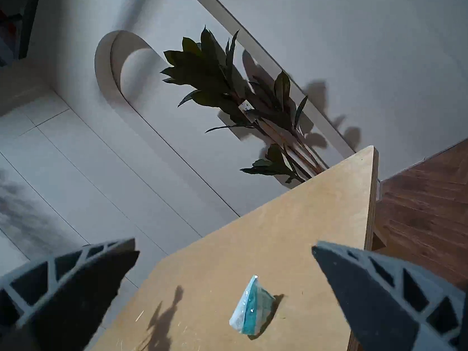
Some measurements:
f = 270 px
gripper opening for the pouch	5 cm
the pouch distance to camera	39 cm
